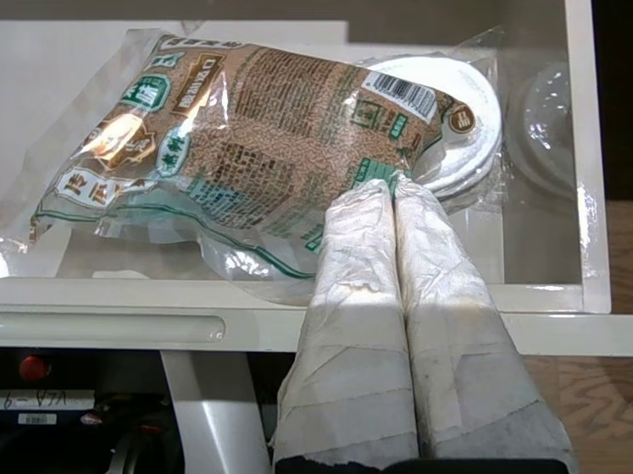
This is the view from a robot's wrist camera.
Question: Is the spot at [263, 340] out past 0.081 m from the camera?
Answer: yes

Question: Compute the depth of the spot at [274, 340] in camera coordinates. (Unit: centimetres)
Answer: 19.7 cm

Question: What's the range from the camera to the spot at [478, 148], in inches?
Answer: 11.7 in

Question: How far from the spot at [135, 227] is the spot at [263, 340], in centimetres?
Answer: 10.0 cm

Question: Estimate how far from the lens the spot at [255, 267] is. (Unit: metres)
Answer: 0.237 m

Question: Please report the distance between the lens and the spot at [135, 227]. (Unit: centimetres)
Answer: 26.1 cm

